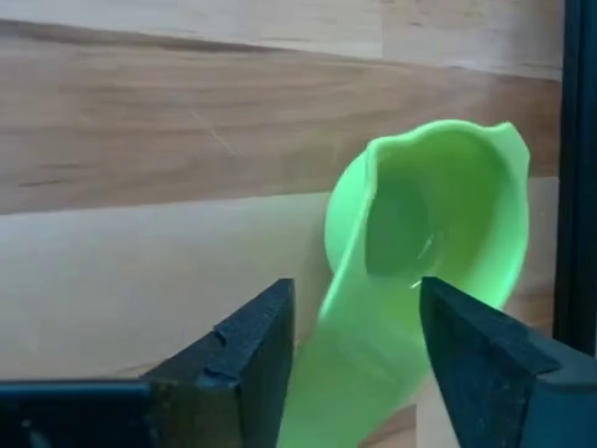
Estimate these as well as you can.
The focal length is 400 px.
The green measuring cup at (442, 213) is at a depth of 14 cm.
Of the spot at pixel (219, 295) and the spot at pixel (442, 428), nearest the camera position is the spot at pixel (219, 295).
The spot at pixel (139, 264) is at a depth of 12 cm.
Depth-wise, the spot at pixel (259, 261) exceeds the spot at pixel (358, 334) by 2 cm.
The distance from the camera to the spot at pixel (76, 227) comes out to 11 cm.
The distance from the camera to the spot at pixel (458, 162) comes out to 13 cm.
